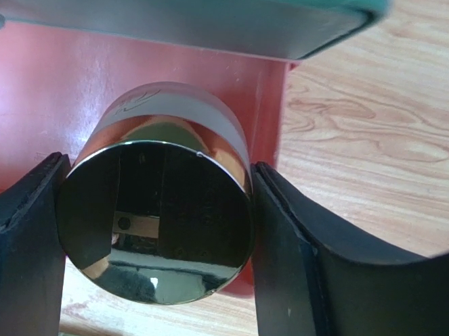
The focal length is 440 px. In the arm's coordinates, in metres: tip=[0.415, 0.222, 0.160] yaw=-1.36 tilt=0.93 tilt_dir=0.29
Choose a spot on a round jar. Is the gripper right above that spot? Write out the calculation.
Round jar: pixel (160, 213)
Where the gripper would land: (161, 170)
Offset right in the image: about 0.003 m
Offset up in the image: about -0.009 m
Image right, in the arm's axes = (cos(yaw), sin(yaw)) = (cos(-1.36), sin(-1.36)) = (0.209, -0.978)
Image up, in the arm's axes = (-sin(yaw), cos(yaw)) = (0.978, 0.209)
Move = offset right * image right + offset up * image up = 0.003 * (0.209, -0.978) + (-0.009) * (0.978, 0.209) = (-0.008, -0.005) m
New position = tip + move = (0.415, 0.222) + (-0.008, -0.005) = (0.407, 0.217) m
Distance to move = sqrt((-0.008)^2 + (-0.005)^2) = 0.009 m
Lined up (within 0.02 m)? 0.009 < 0.02, so yes
